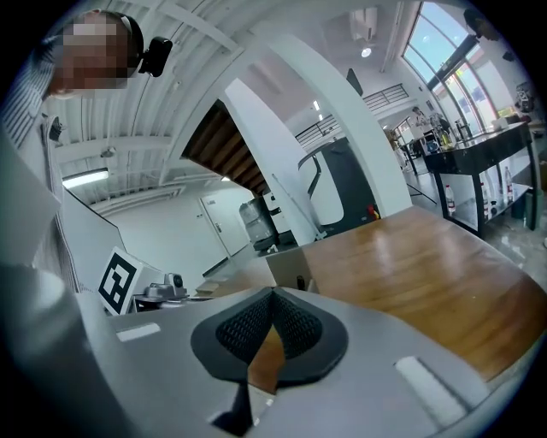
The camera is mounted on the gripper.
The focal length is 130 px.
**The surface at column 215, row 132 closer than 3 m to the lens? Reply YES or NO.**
YES

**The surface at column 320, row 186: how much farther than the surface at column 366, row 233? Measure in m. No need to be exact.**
From the camera, the surface at column 320, row 186 is more distant than the surface at column 366, row 233 by 0.9 m.

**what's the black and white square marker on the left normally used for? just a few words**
visual tracking or locating by cameras

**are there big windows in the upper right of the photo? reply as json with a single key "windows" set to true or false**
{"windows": true}

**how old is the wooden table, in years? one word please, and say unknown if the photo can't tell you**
unknown

